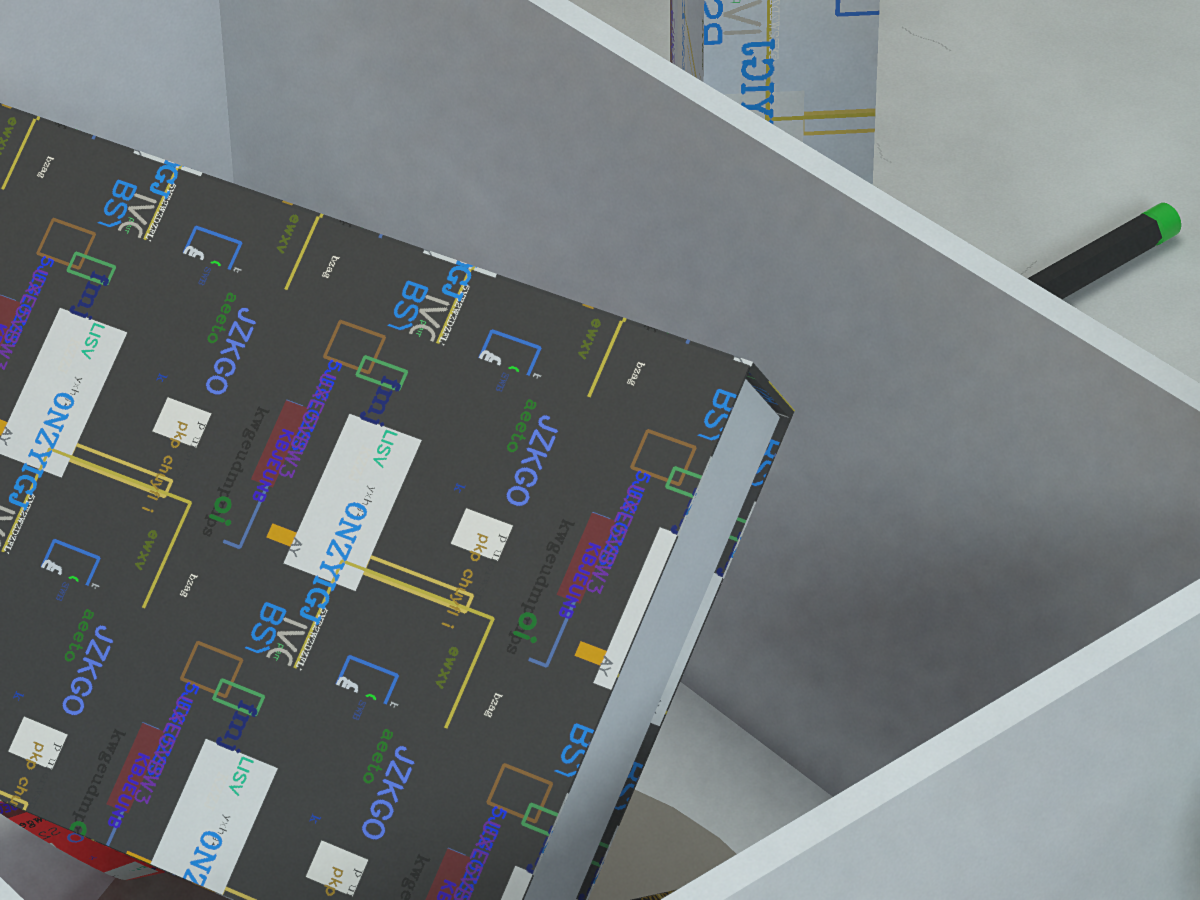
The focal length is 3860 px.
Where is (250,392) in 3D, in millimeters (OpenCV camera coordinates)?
(-69, -11, 758)

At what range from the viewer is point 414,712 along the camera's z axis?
72.8 centimetres

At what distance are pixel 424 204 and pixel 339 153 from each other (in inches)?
1.37

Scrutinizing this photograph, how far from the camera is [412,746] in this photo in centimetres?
72.6

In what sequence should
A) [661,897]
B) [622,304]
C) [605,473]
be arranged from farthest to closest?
[622,304] → [661,897] → [605,473]

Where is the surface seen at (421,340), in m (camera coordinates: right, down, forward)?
(-0.035, -0.021, 0.750)

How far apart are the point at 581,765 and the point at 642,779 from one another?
18.8cm

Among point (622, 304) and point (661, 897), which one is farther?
point (622, 304)

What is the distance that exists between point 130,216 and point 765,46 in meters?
0.18

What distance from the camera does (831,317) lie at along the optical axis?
826mm

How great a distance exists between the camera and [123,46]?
967 mm

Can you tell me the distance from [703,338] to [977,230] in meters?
0.25

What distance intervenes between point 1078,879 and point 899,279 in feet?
0.49

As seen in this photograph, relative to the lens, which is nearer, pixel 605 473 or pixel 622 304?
pixel 605 473

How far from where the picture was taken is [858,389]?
829mm

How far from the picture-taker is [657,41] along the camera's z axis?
46.52 inches

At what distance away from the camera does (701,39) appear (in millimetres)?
896

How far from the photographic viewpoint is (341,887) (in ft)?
2.37

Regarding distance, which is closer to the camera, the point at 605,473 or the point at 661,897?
the point at 605,473

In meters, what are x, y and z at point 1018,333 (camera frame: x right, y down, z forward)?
(0.084, -0.023, 0.777)

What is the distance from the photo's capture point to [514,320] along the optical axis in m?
0.74

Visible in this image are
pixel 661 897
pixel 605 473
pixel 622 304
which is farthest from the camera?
pixel 622 304

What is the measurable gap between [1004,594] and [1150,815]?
4.26 inches
